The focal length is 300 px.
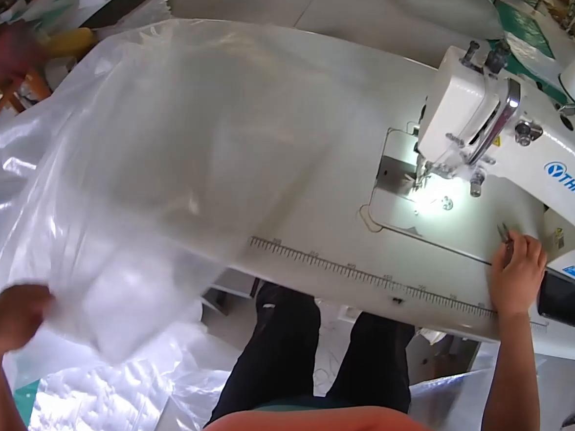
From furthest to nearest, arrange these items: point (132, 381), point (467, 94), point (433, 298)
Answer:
point (132, 381)
point (433, 298)
point (467, 94)

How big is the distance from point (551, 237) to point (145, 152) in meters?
0.644

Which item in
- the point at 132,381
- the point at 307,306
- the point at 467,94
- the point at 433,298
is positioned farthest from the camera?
the point at 132,381

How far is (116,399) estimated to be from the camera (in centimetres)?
80.8

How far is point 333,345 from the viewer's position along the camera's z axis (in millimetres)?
959

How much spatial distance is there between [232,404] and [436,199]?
497 millimetres

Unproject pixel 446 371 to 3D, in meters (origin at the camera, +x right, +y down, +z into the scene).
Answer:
(0.537, 0.529, 0.823)

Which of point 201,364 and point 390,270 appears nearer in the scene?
point 390,270

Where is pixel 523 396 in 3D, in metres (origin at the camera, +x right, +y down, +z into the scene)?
(0.290, 0.221, 0.233)

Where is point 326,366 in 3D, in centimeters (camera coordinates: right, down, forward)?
(12.8, 51.6, 93.1)

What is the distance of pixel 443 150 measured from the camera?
0.291 m

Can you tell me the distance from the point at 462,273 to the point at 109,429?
1.192 metres

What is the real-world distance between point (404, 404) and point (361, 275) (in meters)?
0.308

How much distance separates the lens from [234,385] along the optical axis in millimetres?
481

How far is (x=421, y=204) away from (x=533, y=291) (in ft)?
0.707

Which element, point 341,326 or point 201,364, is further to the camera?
point 341,326

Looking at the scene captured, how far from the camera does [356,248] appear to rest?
15.11 inches

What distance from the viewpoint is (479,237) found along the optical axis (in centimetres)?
38.2

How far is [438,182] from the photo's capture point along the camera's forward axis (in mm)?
421

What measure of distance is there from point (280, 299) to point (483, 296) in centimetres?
35.5

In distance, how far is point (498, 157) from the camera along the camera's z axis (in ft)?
0.844

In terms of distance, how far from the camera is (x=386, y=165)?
433mm

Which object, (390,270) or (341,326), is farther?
(341,326)
